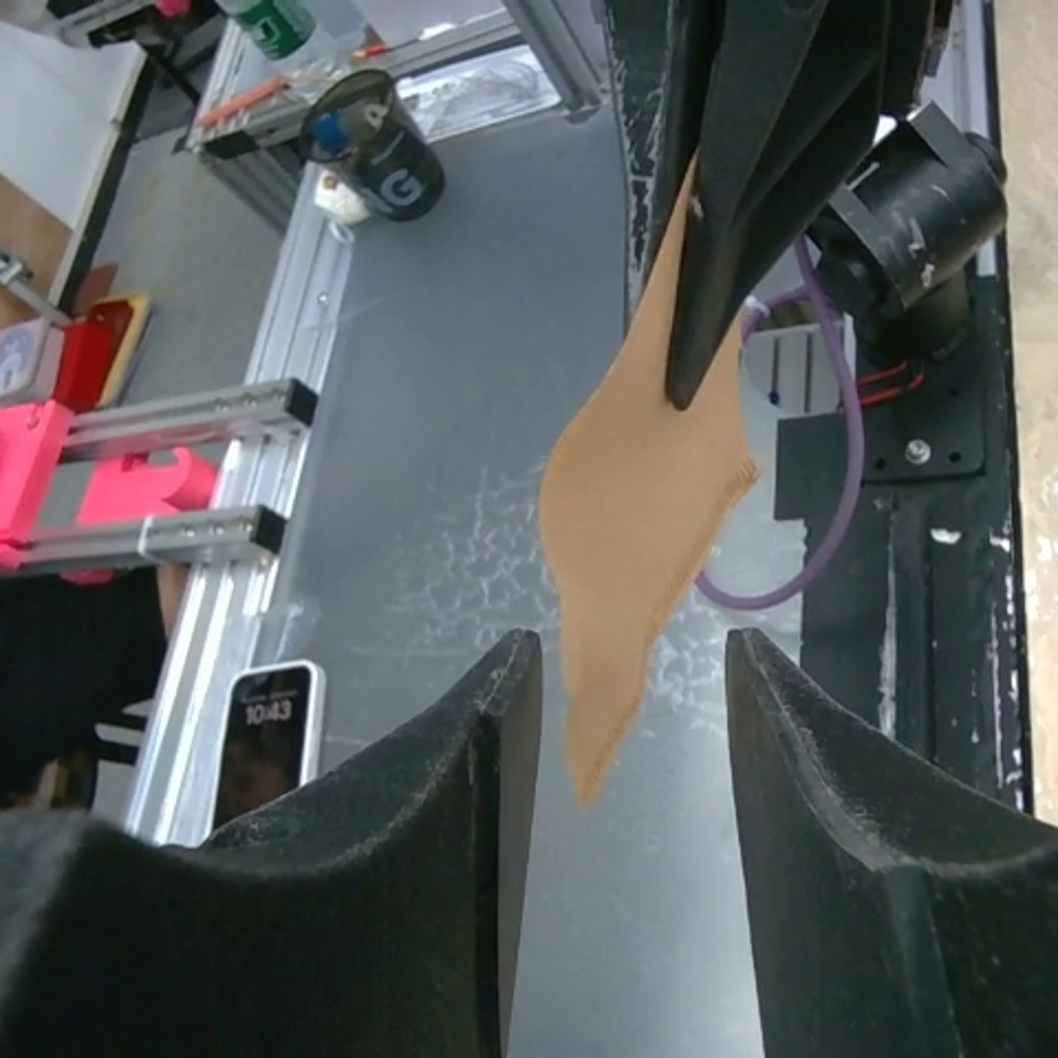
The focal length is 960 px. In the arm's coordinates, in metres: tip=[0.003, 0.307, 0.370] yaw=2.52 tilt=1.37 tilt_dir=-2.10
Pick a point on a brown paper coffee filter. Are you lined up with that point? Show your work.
Brown paper coffee filter: at (653, 472)
Going straight down, the gripper lands at: (957, 883)
Error right in the image ≈ -0.010 m
Error up in the image ≈ 0.050 m
Image right, in the arm's axes = (cos(yaw), sin(yaw)) = (cos(2.52), sin(2.52)) = (-0.813, 0.582)
Image up, in the arm's axes = (-sin(yaw), cos(yaw)) = (-0.582, -0.813)
Move = error right * image right + error up * image up = -0.010 * (-0.813, 0.582) + 0.050 * (-0.582, -0.813) = (-0.021, -0.046) m
Target = tip + move = (0.003, 0.307) + (-0.021, -0.046) = (-0.018, 0.261) m
Length of the move = sqrt((-0.021)^2 + (-0.046)^2) = 0.051 m
Lined up (within 0.02 m)? 0.051 >= 0.02, so no
